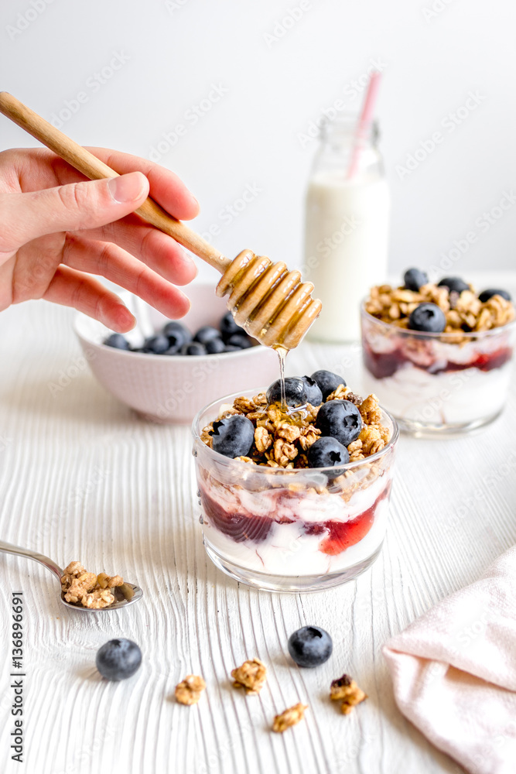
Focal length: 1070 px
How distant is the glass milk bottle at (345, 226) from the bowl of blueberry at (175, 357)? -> 189 millimetres
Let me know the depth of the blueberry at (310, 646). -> 411 millimetres
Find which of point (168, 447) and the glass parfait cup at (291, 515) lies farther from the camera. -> point (168, 447)
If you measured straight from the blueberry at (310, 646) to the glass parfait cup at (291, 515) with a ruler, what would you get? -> 51 millimetres
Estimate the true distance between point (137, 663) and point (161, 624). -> 29 millimetres
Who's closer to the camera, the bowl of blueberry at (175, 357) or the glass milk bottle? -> the bowl of blueberry
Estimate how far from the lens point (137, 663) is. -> 410 millimetres
